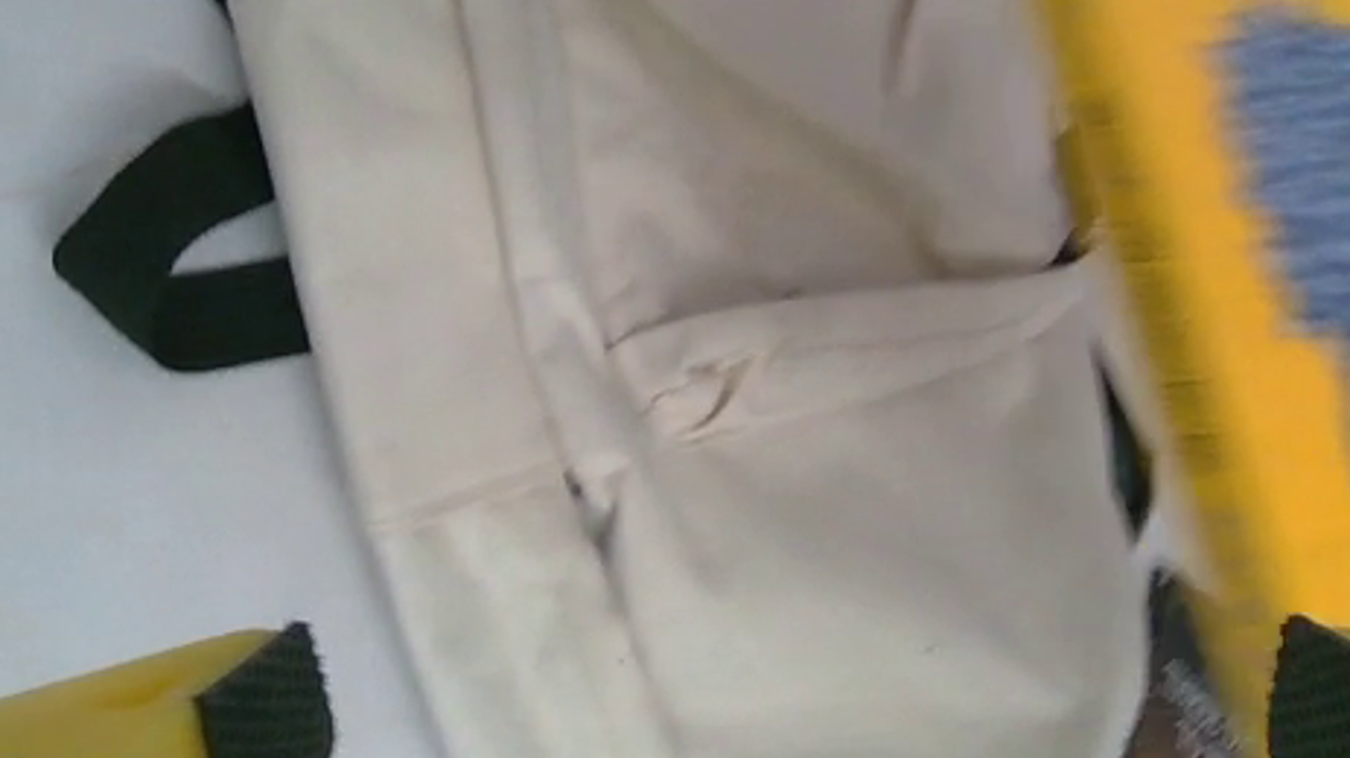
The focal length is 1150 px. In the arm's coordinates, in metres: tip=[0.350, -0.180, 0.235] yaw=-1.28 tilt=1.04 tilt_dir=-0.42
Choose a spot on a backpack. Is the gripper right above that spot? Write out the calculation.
Backpack: at (721, 322)
Where the gripper would land: (38, 599)
Offset right in the image ≈ 0.148 m
Offset up in the image ≈ 0.072 m
Image right, in the arm's axes = (cos(yaw), sin(yaw)) = (cos(-1.28), sin(-1.28)) = (0.287, -0.958)
Image up, in the arm's axes = (-sin(yaw), cos(yaw)) = (0.958, 0.287)
Move = offset right × image right + offset up × image up = 0.148 × (0.287, -0.958) + 0.072 × (0.958, 0.287) = (0.111, -0.121) m
Target = tip + move = (0.350, -0.180) + (0.111, -0.121) = (0.461, -0.301) m
Length of the move = √(0.111² + (-0.121)²) = 0.164 m
Lined up (within 0.02 m)? 0.164 ≥ 0.02, so no
